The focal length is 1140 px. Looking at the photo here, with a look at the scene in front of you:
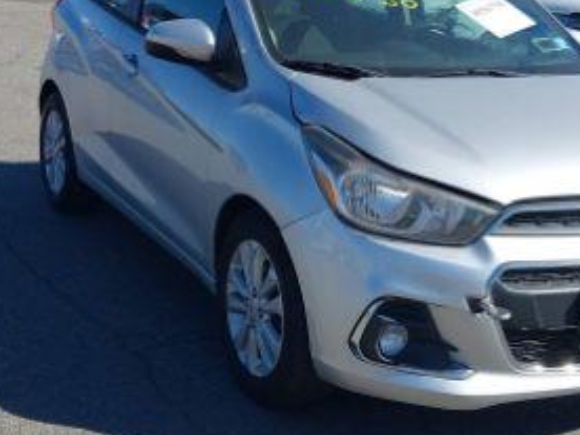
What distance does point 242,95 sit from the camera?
14.2 ft

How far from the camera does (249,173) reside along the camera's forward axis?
4.08 meters

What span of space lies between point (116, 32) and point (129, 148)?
644mm

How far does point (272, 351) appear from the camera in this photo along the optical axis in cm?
407

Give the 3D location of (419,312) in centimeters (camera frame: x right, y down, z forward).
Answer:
(41, 30, 360)

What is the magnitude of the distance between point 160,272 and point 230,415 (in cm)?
163

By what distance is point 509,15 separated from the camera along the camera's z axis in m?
5.06

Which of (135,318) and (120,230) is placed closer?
(135,318)

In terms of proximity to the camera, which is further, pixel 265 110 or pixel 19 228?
pixel 19 228

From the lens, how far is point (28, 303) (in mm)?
5174

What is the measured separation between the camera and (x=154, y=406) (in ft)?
13.8

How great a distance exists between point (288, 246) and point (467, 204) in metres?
0.63

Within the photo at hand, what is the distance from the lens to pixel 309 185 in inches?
149

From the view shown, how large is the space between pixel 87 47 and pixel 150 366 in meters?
2.07

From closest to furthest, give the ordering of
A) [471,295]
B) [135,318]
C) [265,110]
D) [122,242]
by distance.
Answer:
1. [471,295]
2. [265,110]
3. [135,318]
4. [122,242]

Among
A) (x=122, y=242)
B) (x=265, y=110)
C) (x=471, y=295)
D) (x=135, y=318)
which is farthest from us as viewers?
(x=122, y=242)

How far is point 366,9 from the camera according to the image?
15.8 ft

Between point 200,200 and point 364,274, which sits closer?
point 364,274

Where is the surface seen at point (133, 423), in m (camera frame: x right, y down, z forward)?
(-0.55, 0.73, 4.07)

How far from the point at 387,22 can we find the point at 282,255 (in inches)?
54.2

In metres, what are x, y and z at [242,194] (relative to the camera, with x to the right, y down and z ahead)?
(-0.17, -0.08, 4.12)

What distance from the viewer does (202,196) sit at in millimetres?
4485

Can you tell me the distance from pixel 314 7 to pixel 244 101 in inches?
26.1
